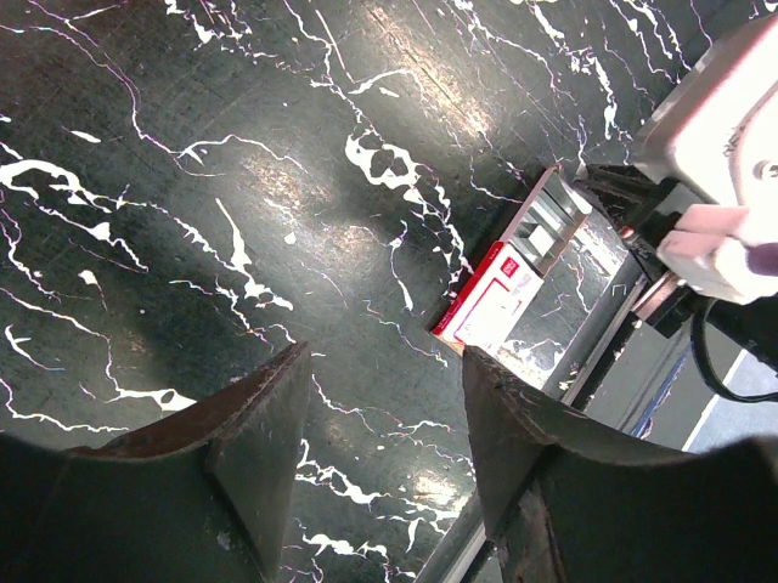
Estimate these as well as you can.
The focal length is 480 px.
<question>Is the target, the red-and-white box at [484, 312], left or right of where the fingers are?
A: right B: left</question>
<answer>A</answer>
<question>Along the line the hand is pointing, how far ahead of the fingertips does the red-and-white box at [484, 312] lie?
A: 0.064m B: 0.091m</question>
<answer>B</answer>
